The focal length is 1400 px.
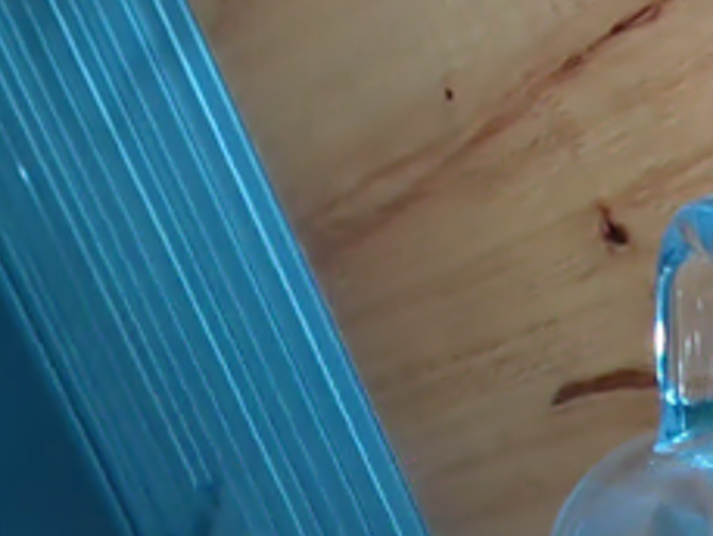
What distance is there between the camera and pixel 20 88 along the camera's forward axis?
2.657ft

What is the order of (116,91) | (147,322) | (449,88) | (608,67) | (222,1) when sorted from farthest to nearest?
(147,322) → (116,91) → (222,1) → (449,88) → (608,67)

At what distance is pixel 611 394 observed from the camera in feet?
1.766

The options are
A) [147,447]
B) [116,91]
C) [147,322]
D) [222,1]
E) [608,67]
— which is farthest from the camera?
[147,447]

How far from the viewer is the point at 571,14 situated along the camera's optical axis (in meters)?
0.482

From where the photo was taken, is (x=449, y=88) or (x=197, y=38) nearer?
(x=449, y=88)

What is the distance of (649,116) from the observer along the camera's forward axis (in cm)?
47.4

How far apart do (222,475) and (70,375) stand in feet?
0.495

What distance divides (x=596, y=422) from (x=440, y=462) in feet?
0.363

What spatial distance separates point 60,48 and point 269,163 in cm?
16.9

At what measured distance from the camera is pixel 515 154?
529 millimetres

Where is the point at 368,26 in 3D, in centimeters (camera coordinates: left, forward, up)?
(-0.5, 56.4, 9.6)

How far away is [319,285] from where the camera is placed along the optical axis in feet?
2.168

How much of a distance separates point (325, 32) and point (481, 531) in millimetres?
234

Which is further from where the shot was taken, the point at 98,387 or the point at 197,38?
the point at 98,387

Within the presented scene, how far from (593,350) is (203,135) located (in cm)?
24.4

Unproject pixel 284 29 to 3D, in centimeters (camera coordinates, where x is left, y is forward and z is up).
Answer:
(3.0, 60.5, 10.1)

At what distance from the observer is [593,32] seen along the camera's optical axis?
47.8 centimetres

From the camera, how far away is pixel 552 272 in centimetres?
53.7

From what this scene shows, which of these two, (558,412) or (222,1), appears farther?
(222,1)

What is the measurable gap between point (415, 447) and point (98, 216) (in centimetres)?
25.3

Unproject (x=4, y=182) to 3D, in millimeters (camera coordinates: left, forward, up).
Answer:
(209, 870, 51)

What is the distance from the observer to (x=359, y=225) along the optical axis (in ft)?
2.034
